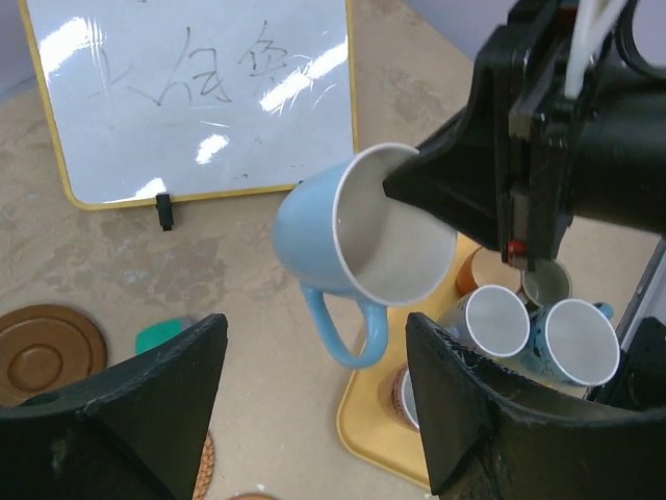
> Is the yellow tray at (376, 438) still farther away than 3.3 cm along the line the tool tip is pointing?
yep
> Sideways, where's the yellow tray compared to the fingertips in cm? Leave out the unit. Positive means right.
+4.7
> How far to go forward till I'm level with the smooth orange-brown coaster at (52, 348) in cm? Leave out the unit.
9.9
> how far left or right do the fingers have to go to be in line with the smooth orange-brown coaster at (52, 348)
Report lengths in cm. Leave out the unit. Use signs: + is right.
-24.7
